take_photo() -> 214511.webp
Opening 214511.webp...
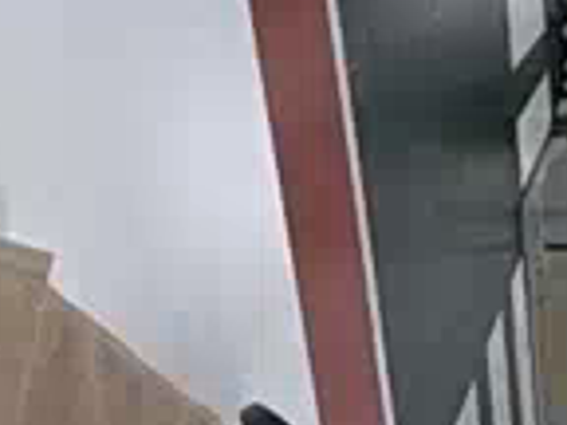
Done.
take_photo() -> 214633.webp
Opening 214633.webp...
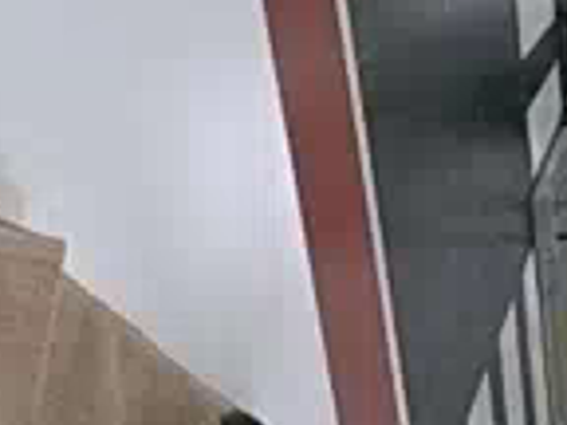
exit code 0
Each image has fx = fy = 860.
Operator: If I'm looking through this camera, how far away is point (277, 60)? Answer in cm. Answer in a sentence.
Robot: From the lens, point (277, 60) is about 263.1 cm away.
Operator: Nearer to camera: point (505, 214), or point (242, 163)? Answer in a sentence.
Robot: When point (505, 214) and point (242, 163) are compared by distance to the camera, the closer is point (242, 163).
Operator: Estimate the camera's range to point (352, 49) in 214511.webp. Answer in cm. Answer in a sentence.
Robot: The photo places point (352, 49) in 214511.webp at a depth of 331.1 cm.
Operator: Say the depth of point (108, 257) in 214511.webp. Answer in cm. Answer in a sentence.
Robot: Point (108, 257) in 214511.webp has a depth from the camera of 49.0 cm.
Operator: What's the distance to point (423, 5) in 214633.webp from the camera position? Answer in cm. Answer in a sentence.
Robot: Judging by eye, point (423, 5) in 214633.webp is 413.7 cm from the camera.
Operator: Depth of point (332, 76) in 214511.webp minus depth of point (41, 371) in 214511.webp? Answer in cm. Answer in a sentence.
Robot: Measured from the camera, point (332, 76) in 214511.webp sits behind point (41, 371) in 214511.webp by 271.7 cm.
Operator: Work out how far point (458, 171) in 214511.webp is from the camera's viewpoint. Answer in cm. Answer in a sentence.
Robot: Judging by eye, point (458, 171) in 214511.webp is 489.0 cm from the camera.
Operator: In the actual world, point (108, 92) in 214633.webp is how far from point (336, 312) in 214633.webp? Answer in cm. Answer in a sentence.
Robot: The actual distance between point (108, 92) in 214633.webp and point (336, 312) in 214633.webp is close to 257.7 cm.
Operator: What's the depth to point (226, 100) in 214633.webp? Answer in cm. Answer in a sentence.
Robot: Point (226, 100) in 214633.webp sits 60.5 cm from the camera.
